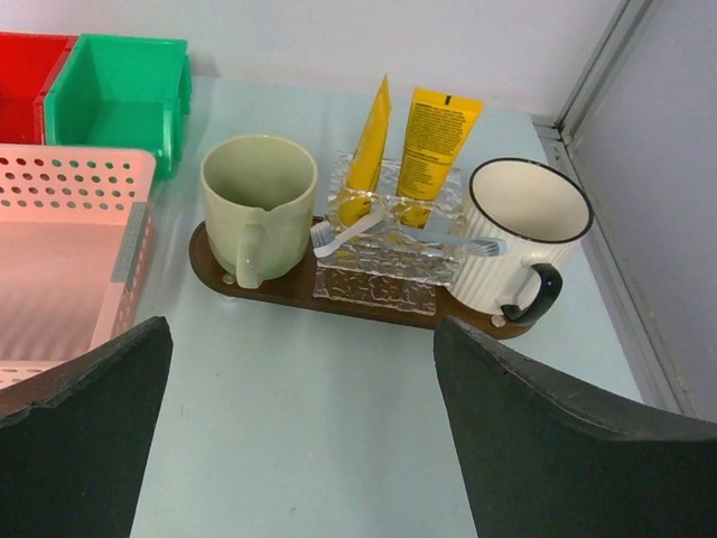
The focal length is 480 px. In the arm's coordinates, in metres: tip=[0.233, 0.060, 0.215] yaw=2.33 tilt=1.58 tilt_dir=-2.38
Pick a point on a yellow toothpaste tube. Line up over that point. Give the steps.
Yellow toothpaste tube: at (369, 154)
Where the gripper would land: (289, 506)
Gap right in the picture ≈ 0.049 m
Gap up in the picture ≈ 0.197 m
Picture right, in the arm's axes = (cos(yaw), sin(yaw)) = (cos(2.33), sin(2.33)) = (-0.688, 0.725)
Picture up, in the arm's axes = (-sin(yaw), cos(yaw)) = (-0.725, -0.688)
Move = gap right × picture right + gap up × picture up = 0.049 × (-0.688, 0.725) + 0.197 × (-0.725, -0.688) = (-0.177, -0.100) m
Target = tip + move = (0.233, 0.060) + (-0.177, -0.100) = (0.056, -0.040) m
Distance to move = √((-0.177)² + (-0.100)²) = 0.203 m
Lined up already (within 0.02 m)? 0.203 ≥ 0.02, so no
